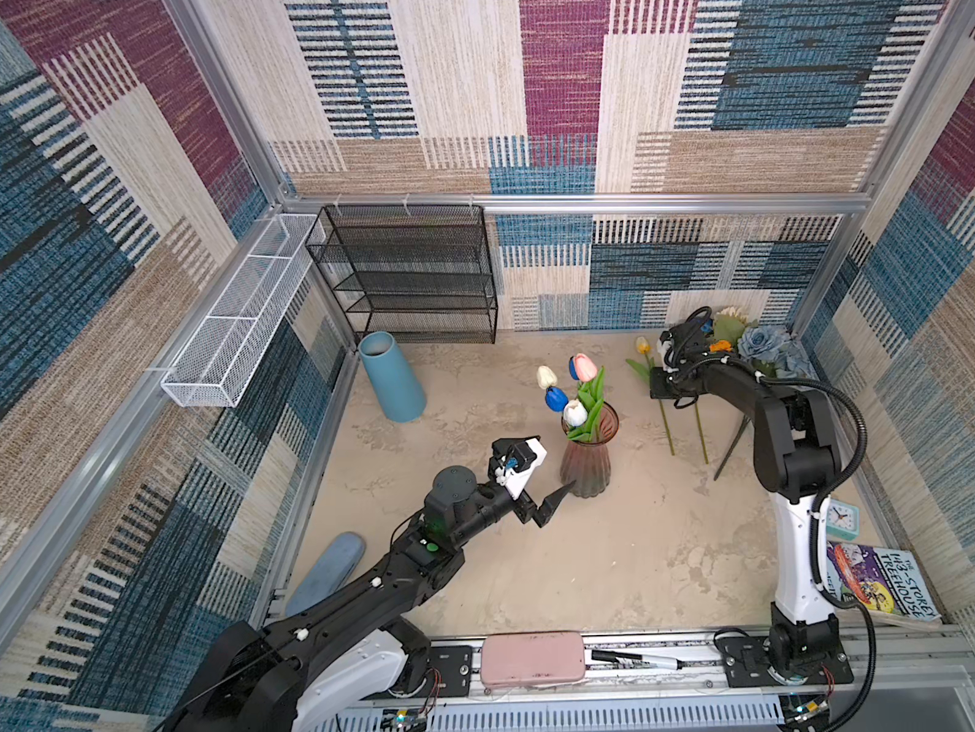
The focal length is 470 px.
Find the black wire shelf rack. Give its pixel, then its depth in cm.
(425, 273), 113.2 cm
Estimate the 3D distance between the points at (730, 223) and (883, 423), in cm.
53.6
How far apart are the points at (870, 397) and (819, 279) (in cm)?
31.8
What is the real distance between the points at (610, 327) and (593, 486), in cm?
51.8
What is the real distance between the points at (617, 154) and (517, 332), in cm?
53.0
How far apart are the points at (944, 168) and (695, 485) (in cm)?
71.5
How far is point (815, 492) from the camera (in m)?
0.621
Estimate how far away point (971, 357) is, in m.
0.752
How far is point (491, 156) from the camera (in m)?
0.912
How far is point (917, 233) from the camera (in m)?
0.861
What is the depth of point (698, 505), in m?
0.945
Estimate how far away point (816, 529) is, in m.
0.621
